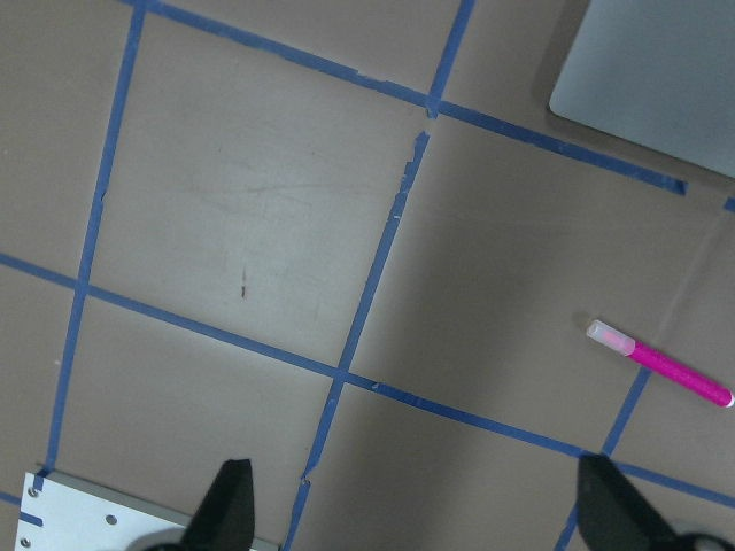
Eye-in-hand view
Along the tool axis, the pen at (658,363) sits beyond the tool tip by twenty-seven centimetres.
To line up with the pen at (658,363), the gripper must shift right.
